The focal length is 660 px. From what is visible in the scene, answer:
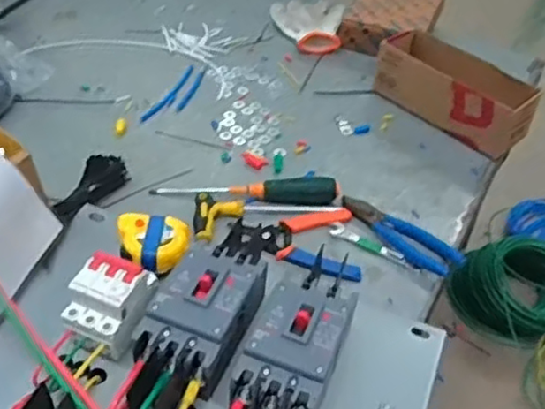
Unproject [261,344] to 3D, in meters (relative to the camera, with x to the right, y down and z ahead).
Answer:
(-0.009, 0.119, 0.557)

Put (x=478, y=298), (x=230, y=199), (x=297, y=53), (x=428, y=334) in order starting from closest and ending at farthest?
(x=428, y=334) → (x=230, y=199) → (x=297, y=53) → (x=478, y=298)

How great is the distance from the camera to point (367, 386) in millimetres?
618

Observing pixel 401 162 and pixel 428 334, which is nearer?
pixel 428 334

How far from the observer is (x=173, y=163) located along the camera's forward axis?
0.864 metres

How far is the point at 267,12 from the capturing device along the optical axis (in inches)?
46.08

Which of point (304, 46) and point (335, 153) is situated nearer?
point (335, 153)

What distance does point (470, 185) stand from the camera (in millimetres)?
856

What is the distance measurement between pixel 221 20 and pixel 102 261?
2.210ft

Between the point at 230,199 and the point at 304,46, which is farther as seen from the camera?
the point at 304,46

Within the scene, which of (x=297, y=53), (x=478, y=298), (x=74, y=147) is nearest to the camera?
(x=74, y=147)

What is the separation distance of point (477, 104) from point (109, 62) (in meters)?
0.564

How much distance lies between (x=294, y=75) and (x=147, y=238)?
456mm

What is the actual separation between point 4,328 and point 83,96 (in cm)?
45.2

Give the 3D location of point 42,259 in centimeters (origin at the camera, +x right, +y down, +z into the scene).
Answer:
(-23.5, 5.6, 68.4)

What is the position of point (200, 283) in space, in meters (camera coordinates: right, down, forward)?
(-0.064, 0.070, 0.591)

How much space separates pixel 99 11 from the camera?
1150 mm

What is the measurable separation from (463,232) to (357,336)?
0.231 metres

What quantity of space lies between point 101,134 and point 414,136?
0.434 metres

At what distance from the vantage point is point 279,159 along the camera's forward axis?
87.6cm

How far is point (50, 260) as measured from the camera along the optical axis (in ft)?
2.283

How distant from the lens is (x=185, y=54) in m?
1.067

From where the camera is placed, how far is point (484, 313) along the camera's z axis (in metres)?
1.222
